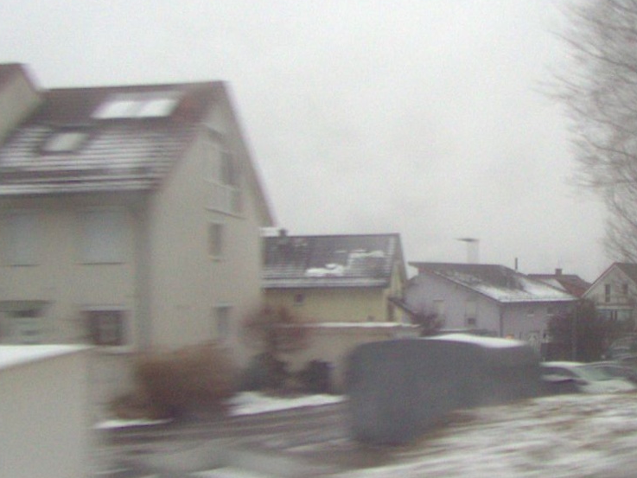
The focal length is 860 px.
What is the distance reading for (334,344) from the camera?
3212 cm

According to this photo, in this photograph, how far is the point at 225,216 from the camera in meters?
31.9

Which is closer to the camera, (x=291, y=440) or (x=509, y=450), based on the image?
(x=509, y=450)

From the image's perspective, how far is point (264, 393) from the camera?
27.4 metres

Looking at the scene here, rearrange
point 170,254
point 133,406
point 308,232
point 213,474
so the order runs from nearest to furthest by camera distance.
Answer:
1. point 213,474
2. point 133,406
3. point 170,254
4. point 308,232

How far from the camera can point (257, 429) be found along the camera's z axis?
21462mm

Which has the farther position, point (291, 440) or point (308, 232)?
point (308, 232)

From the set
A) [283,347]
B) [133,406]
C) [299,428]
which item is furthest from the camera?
[283,347]

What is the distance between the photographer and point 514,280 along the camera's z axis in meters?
70.1

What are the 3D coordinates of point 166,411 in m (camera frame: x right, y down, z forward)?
(-4.21, 4.65, 23.95)

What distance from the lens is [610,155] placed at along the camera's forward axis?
22.9 meters

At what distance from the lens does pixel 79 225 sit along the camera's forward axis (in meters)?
26.3

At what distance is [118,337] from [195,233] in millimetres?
4672

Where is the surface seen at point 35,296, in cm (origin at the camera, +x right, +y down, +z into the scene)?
(-841, 169, 2647)

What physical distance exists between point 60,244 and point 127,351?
429 cm

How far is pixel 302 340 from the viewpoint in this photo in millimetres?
32361

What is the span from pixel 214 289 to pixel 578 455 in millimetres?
22518

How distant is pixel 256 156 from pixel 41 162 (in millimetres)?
9126

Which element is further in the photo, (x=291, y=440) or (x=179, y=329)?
(x=179, y=329)

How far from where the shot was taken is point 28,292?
2657 centimetres

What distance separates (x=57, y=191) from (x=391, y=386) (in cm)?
1197

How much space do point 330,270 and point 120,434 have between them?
31.2 metres

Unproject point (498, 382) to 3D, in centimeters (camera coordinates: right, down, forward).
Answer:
(366, 280, 1706)
